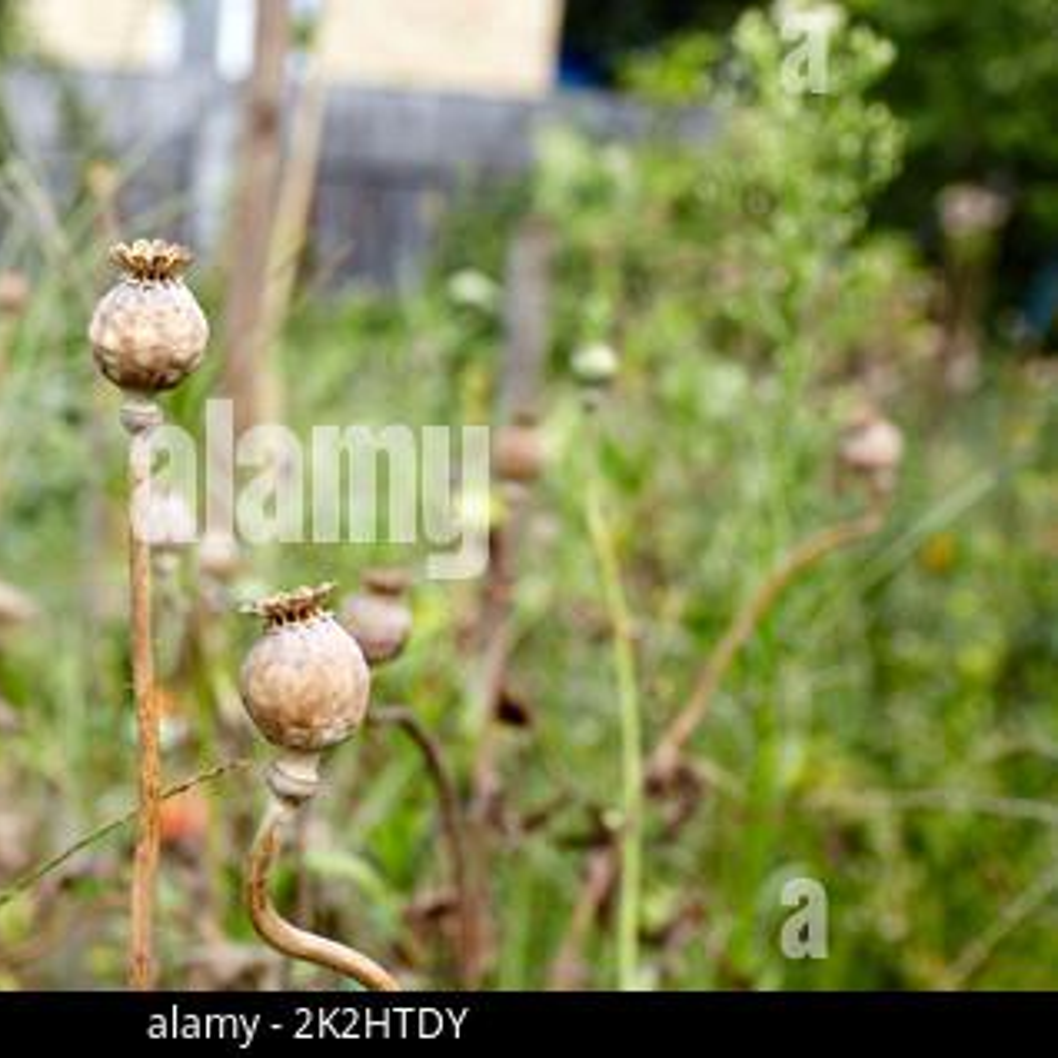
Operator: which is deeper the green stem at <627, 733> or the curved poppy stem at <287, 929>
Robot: the green stem
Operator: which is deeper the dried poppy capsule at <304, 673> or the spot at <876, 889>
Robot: the spot at <876, 889>
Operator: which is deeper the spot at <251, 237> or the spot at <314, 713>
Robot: the spot at <251, 237>
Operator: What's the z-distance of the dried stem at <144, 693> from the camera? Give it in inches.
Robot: 34.6 in
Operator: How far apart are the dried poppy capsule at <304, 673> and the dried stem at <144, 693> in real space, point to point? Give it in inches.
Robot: 2.4 in
